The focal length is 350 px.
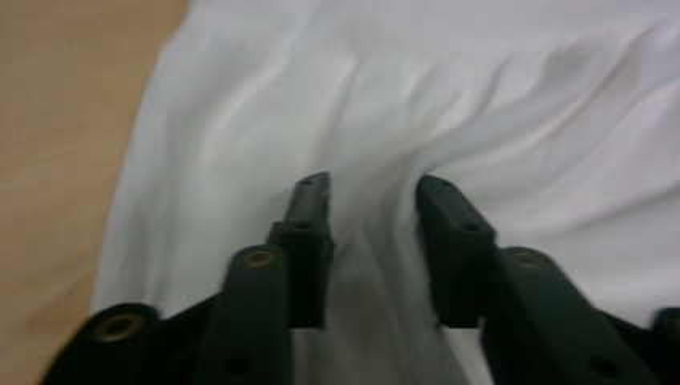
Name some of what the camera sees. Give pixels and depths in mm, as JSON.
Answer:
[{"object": "skirt", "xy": [449, 89], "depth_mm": 148}]

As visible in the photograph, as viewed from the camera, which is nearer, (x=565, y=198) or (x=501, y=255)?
(x=501, y=255)

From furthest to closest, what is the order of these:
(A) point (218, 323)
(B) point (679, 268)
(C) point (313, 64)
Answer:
1. (C) point (313, 64)
2. (B) point (679, 268)
3. (A) point (218, 323)

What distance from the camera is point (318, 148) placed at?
0.14 metres

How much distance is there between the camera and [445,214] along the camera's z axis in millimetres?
82

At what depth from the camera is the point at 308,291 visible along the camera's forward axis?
80mm

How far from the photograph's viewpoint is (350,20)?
0.546ft

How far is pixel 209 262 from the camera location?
10.8cm

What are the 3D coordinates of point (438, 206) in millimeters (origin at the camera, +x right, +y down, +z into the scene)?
(25, 4, 87)

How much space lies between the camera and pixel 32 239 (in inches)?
5.11

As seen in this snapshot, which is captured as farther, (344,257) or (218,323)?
(344,257)

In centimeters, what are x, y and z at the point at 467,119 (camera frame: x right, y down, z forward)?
(5.2, -2.9, 14.0)

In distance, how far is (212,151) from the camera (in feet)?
0.42

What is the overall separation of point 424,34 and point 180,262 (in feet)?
0.47

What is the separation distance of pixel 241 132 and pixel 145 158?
1.41 inches

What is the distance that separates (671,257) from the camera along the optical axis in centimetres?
10.8

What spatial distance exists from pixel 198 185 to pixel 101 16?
0.12 metres
